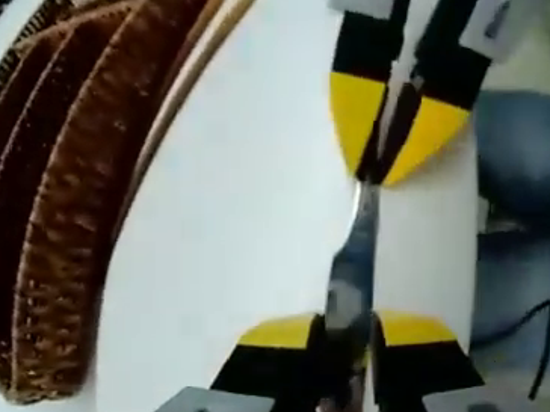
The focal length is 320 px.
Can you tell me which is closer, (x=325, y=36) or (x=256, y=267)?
(x=256, y=267)

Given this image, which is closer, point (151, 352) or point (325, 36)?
point (151, 352)

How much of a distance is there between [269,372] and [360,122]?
3.57 inches

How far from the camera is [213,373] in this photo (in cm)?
13.1

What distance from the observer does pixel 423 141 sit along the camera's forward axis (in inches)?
4.46

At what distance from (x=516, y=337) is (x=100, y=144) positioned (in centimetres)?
39.4

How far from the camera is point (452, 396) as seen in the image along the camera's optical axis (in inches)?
2.16

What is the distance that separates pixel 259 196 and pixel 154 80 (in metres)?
0.11

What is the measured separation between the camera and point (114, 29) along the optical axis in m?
0.19

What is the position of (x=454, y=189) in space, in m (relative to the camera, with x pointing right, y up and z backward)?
(0.080, 0.006, -0.127)

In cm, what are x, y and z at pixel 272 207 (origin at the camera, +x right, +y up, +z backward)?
(-0.1, -0.1, -14.8)

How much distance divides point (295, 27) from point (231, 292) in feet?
0.53

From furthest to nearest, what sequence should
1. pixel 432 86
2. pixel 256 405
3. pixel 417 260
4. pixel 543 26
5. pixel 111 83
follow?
pixel 543 26, pixel 111 83, pixel 417 260, pixel 432 86, pixel 256 405

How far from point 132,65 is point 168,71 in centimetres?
3.2

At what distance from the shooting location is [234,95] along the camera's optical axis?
0.17m

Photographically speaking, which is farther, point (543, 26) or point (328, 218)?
point (543, 26)

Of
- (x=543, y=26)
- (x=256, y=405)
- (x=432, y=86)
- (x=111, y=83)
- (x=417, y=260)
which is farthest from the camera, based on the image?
(x=543, y=26)

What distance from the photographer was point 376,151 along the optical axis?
0.430 feet

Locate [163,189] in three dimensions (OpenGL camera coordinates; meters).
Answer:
(-0.061, 0.008, -0.168)

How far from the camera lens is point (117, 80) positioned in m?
0.16

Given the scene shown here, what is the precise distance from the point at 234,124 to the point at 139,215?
7.3 cm

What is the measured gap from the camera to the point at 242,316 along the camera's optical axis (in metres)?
0.14

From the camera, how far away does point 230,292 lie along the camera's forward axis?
14.1 cm
